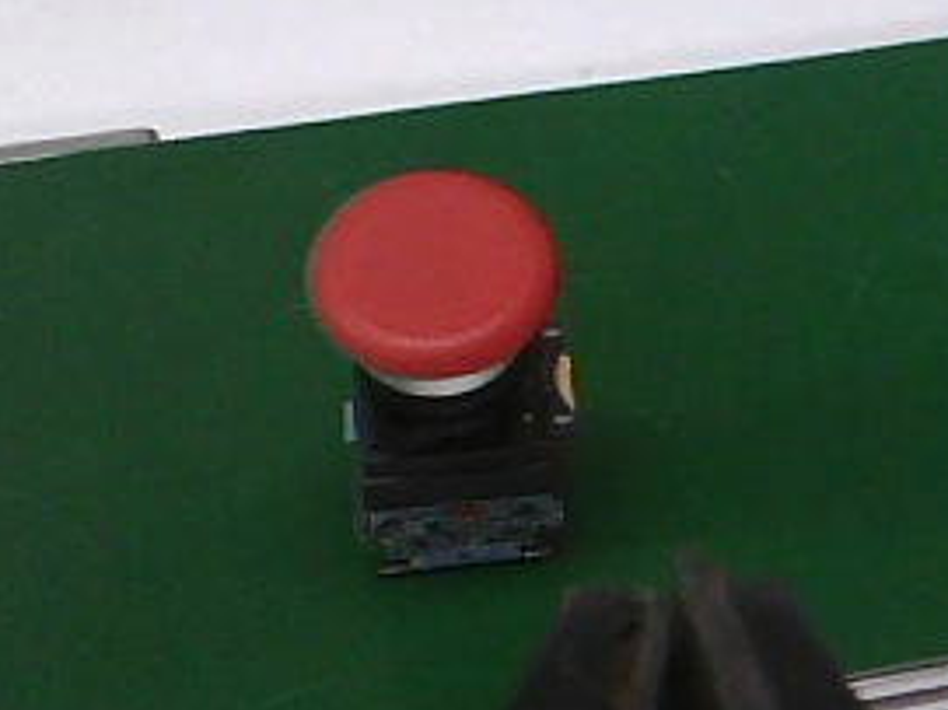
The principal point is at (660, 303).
how far is the red button from the camera along each axis (x right, y down, z forward)? give three numbers in centimetres.

-3.4, -0.3, 26.0

